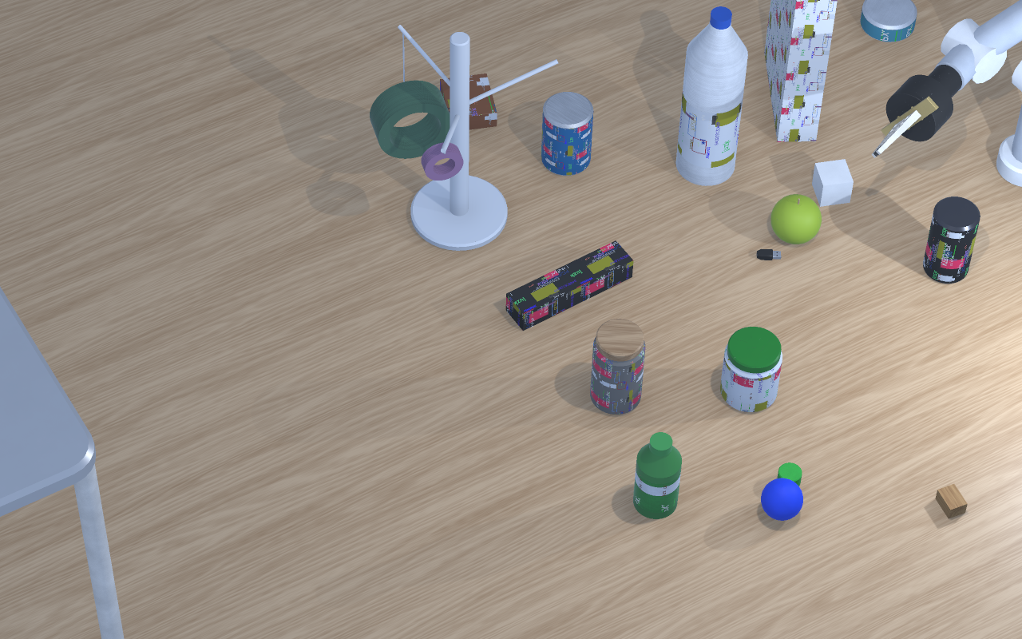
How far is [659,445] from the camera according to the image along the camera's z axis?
3607 mm

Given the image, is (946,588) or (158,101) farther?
(158,101)

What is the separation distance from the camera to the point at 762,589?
362.9 cm

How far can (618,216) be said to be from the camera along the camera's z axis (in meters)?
4.039

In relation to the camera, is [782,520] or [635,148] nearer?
[782,520]

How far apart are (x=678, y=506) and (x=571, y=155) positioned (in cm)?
61.4

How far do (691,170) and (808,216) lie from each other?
0.203 meters

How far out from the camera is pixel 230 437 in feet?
12.373

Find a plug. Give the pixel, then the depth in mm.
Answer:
(768, 254), 3985 mm

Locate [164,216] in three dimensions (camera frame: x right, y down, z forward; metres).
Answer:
(-0.506, -0.151, 4.024)

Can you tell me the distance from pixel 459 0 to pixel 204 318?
740 mm

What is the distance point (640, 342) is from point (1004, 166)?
2.333ft

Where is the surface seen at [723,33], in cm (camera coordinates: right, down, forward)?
(29.9, -40.3, 387.6)

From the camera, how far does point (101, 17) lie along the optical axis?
4.281 m

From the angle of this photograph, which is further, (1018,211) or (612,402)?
(1018,211)

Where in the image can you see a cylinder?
[790,472]

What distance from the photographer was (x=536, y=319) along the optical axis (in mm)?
3897

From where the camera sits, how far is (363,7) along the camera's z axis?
430.6cm

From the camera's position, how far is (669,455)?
3619 millimetres
